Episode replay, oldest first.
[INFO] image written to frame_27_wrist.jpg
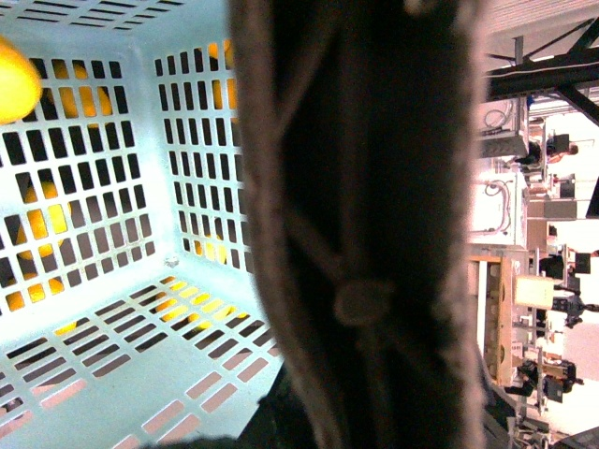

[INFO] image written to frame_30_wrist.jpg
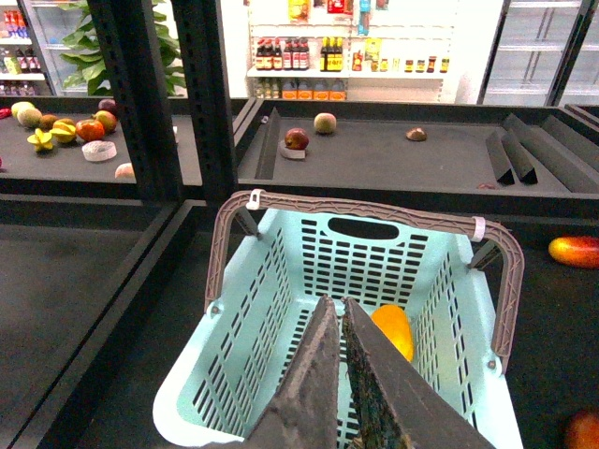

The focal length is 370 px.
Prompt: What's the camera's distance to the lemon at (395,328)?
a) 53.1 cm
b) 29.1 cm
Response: a

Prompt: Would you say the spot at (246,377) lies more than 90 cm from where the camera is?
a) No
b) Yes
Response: a

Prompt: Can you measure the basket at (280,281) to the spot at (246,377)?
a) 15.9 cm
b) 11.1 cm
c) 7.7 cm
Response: a

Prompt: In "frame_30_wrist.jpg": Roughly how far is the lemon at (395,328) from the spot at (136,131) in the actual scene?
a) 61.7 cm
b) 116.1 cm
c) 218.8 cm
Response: a

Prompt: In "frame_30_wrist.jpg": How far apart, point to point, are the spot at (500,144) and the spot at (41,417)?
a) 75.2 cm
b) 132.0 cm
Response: b

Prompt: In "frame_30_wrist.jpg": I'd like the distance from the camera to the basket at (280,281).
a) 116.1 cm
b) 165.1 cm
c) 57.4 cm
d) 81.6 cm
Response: c

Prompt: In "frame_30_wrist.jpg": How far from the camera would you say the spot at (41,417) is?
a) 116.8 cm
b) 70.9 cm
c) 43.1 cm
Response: c

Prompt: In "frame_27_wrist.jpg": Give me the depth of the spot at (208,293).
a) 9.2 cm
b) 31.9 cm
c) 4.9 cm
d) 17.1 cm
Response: b

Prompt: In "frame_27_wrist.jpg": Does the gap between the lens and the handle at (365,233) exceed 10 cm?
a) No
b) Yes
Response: a

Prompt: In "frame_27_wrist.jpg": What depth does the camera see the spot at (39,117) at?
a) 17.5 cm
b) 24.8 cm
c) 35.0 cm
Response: b

